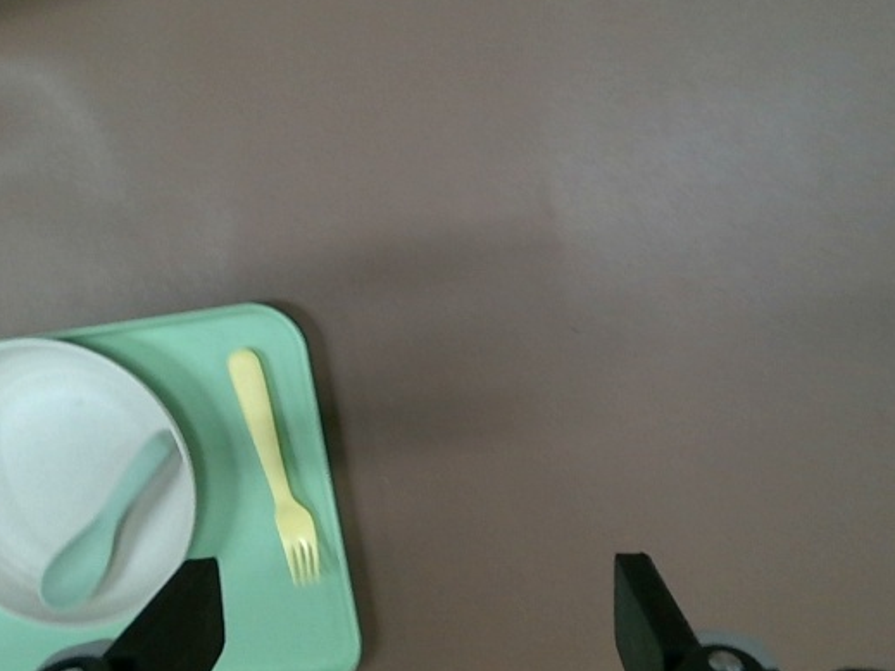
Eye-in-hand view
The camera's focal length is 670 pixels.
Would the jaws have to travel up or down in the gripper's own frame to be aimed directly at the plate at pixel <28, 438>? down
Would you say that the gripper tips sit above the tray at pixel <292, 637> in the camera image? yes
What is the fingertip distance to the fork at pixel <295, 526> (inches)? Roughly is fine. ~12 inches
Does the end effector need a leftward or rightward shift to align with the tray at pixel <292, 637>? left
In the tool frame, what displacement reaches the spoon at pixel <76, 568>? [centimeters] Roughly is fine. 26 centimeters left, 15 centimeters down, 29 centimeters forward
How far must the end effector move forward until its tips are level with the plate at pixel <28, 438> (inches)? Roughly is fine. ~11 inches
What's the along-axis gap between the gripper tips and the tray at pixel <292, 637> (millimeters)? ~273 millimeters
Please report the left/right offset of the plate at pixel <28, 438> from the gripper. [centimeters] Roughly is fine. 28 centimeters left
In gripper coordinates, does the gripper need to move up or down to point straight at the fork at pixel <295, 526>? down
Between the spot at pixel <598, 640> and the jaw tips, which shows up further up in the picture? the jaw tips
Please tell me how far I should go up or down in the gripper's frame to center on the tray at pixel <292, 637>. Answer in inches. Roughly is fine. 7 inches down
